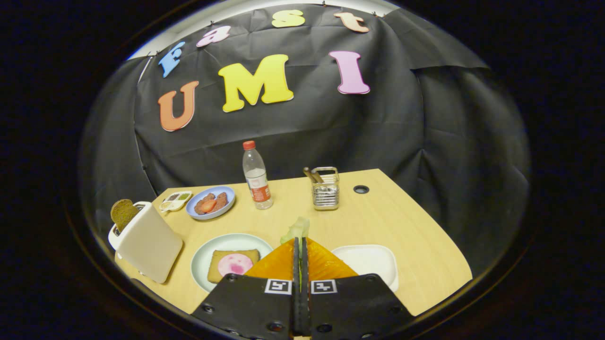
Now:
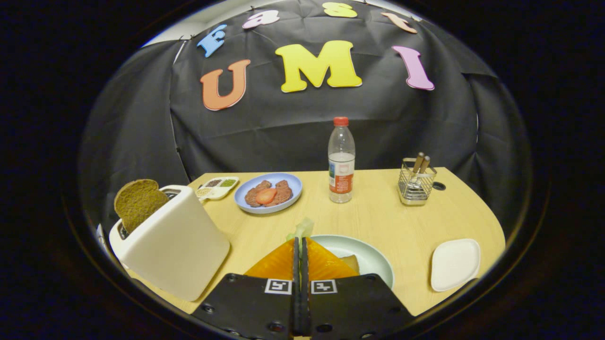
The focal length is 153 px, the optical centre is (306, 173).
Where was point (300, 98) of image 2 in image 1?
[239, 117]
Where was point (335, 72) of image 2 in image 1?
[268, 89]
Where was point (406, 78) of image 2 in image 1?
[338, 85]
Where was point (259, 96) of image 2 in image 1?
[205, 116]
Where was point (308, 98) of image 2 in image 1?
[246, 116]
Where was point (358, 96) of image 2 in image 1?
[290, 109]
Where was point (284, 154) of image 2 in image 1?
[228, 167]
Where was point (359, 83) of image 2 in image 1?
[291, 96]
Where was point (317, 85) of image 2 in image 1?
[253, 103]
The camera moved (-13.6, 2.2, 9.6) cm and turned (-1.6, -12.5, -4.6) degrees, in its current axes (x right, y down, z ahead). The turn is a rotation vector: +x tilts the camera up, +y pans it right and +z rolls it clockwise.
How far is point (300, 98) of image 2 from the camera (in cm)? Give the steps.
Same point in image 1: (239, 117)
Lens distortion: too large to triangulate
Depth by eye: about 59.2 cm
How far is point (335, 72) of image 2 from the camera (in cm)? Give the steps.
Same point in image 1: (268, 89)
Lens distortion: too large to triangulate
Depth by eye: about 51.6 cm
